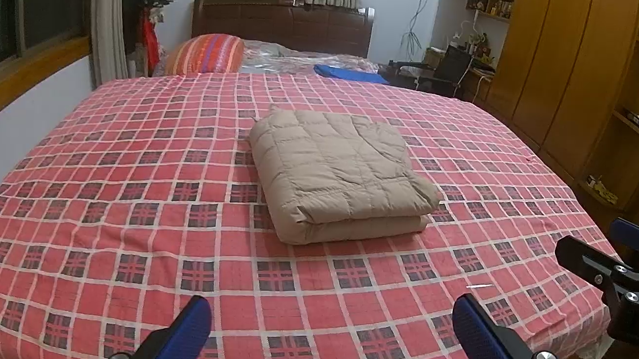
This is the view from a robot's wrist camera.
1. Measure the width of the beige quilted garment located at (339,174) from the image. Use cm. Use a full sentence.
The width across the beige quilted garment located at (339,174) works out to 23.1 cm.
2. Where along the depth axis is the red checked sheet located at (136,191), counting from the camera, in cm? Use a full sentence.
The red checked sheet located at (136,191) lies at roughly 41.6 cm from the camera.
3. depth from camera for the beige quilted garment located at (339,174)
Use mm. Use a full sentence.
From the lens, the beige quilted garment located at (339,174) is about 388 mm away.
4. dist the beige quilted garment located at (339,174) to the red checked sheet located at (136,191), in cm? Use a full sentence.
Going straight from the beige quilted garment located at (339,174) to the red checked sheet located at (136,191) covers 33.3 cm.
